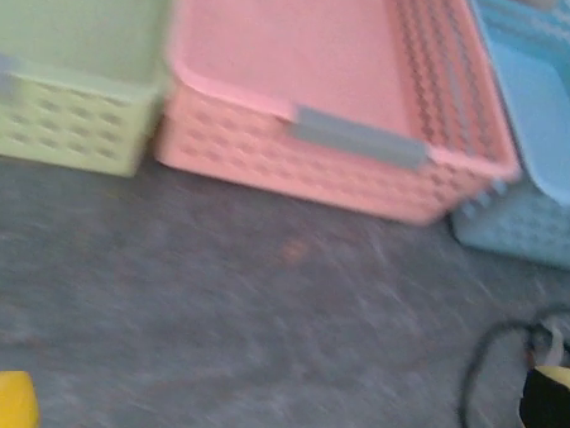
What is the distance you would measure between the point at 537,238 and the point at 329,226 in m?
0.146

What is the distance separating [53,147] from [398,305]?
22.4cm

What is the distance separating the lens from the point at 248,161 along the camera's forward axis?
291mm

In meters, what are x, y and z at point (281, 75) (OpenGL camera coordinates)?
(-0.003, 0.106, -0.380)

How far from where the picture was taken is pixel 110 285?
25.6 cm

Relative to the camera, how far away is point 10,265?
0.794 ft

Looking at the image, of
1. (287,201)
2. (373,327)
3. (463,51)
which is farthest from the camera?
(463,51)

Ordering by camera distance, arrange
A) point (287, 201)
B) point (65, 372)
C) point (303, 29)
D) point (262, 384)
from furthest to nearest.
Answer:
point (303, 29) → point (287, 201) → point (262, 384) → point (65, 372)

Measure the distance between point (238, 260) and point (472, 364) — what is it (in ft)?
0.529

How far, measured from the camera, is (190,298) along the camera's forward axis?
0.268 metres

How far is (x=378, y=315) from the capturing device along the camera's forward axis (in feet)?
1.008

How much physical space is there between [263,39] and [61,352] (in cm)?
27.7

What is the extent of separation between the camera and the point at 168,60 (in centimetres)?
23.4

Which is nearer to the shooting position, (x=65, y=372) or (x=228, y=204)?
(x=65, y=372)

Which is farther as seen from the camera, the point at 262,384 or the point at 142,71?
the point at 142,71

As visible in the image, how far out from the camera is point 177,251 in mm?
279

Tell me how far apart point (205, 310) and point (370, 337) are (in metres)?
0.101

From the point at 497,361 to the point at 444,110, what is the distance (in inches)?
7.03

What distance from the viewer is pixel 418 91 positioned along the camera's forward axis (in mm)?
406

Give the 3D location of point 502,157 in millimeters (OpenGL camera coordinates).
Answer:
(131, 34, -303)

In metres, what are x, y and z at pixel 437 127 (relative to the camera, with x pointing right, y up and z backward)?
(0.113, 0.064, -0.372)

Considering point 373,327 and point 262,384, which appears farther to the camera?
point 373,327

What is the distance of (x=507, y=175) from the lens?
0.948 feet
